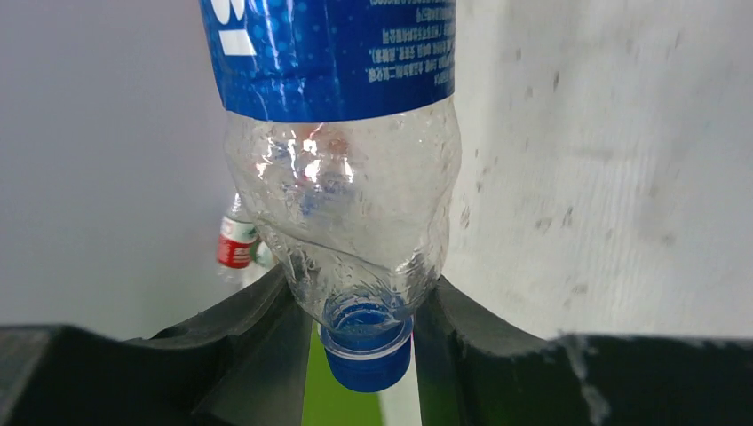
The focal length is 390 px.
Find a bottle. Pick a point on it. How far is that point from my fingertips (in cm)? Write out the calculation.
Where the fingertips would meet: pixel (361, 261), depth ≈ 14.9 cm
Bottle: pixel (239, 237), depth ≈ 65.4 cm
Ahead = object depth - fingertip depth = 65.4 - 14.9 = 50.5 cm
Right of the fingertips ≈ -22.5 cm
Down from the fingertips ≈ 1.6 cm
Distance = √(ahead² + right² + down²) = √(50.5² + (-22.5)² + 1.6²) = 55.3 cm
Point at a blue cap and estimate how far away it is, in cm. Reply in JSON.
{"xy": [369, 361], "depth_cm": 11.9}
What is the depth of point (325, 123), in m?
0.074
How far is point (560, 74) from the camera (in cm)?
32.0
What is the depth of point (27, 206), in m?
0.516
